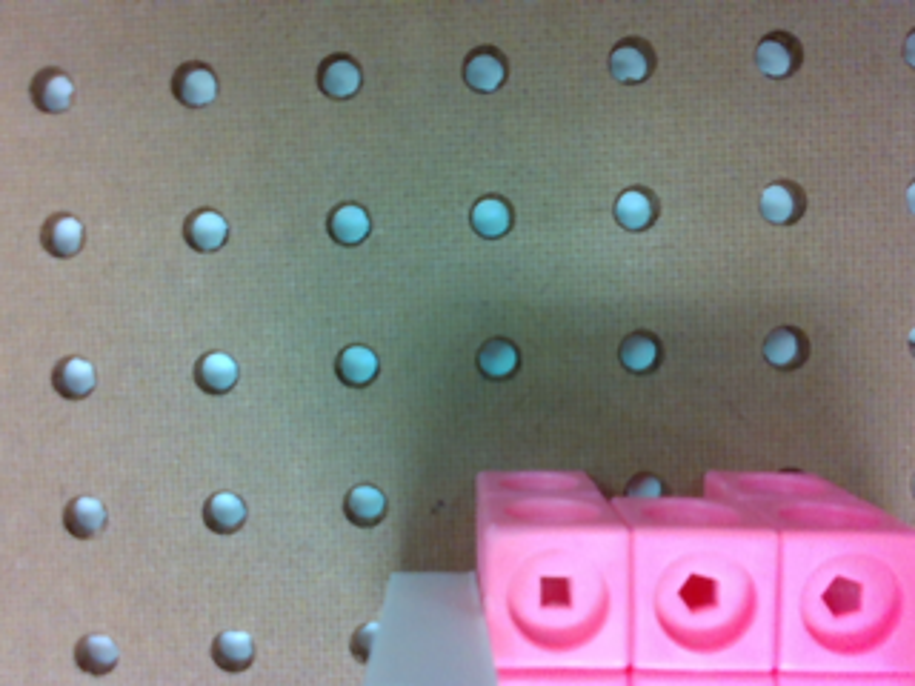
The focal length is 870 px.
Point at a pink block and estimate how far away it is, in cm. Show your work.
Location: (704, 553)
Endpoints: (633, 584), (776, 584)
Apparent span = 776 - 633 = 143 px
True span ≈ 1.9 cm
Depth = focal length × true span / apparent span = 870 × 1.9 / 143 = 11.6 cm
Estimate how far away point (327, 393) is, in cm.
15.7
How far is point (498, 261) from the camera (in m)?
0.156
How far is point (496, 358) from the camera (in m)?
0.159
